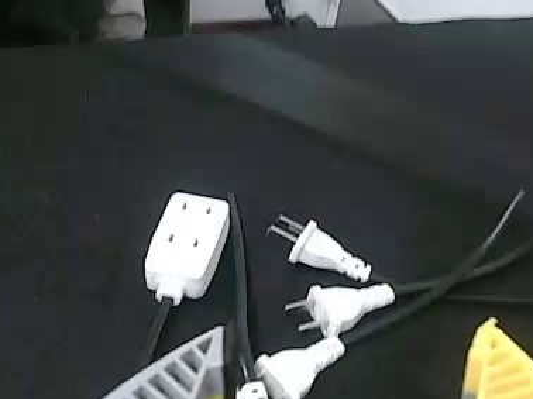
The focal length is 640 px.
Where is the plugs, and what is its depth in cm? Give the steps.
Pixel: (337, 308)
Endpoints: (340, 286), (341, 332)
Span in the image = sqrt((341 - 340)**2 + (332 - 286)**2) = 46 px
Real span ~ 2.1 cm
Distance from the camera = focal length * real span / span in the image = 640 * 2.1 / 46 = 29.2 cm
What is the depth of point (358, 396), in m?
0.267
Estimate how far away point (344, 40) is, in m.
0.475
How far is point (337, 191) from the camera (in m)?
0.356
